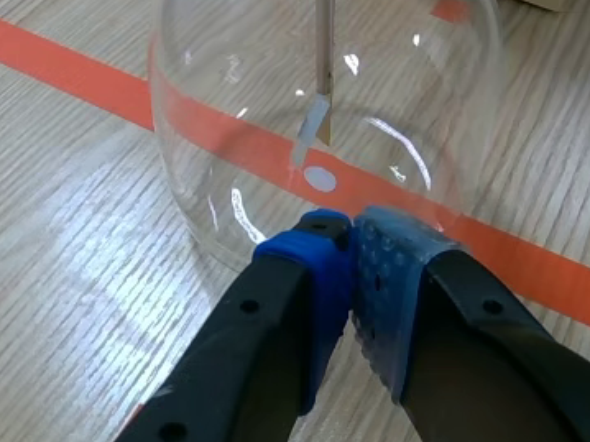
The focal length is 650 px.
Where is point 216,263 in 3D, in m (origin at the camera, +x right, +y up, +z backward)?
(-0.024, -0.013, -0.199)

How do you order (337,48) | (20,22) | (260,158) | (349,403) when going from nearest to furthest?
1. (337,48)
2. (349,403)
3. (260,158)
4. (20,22)

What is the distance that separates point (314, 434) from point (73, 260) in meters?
0.091

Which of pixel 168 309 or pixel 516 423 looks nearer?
pixel 516 423

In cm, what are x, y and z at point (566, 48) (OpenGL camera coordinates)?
(10.9, 6.9, -25.6)

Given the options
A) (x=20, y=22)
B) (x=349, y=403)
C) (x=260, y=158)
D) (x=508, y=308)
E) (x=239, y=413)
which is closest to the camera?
(x=239, y=413)

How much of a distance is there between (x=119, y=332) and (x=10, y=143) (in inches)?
3.44

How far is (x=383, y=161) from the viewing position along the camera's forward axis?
220 millimetres

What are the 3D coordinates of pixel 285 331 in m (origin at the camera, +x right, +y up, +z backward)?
(-0.002, -0.018, -0.105)

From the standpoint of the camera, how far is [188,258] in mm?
200

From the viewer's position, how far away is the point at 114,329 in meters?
0.186

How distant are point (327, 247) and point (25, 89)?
16.7 centimetres

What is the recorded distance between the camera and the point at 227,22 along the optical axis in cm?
13.8

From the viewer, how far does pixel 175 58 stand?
150 millimetres

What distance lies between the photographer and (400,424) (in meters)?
0.169

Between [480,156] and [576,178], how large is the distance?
0.032 meters

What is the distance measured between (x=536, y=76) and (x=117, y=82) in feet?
0.527

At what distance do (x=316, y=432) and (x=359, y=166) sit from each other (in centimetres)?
9.1

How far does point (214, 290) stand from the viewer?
19.4 centimetres

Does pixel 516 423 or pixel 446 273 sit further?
pixel 446 273

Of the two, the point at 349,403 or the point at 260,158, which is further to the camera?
the point at 260,158

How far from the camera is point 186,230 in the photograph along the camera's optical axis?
0.676ft

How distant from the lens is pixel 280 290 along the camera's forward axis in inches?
4.36
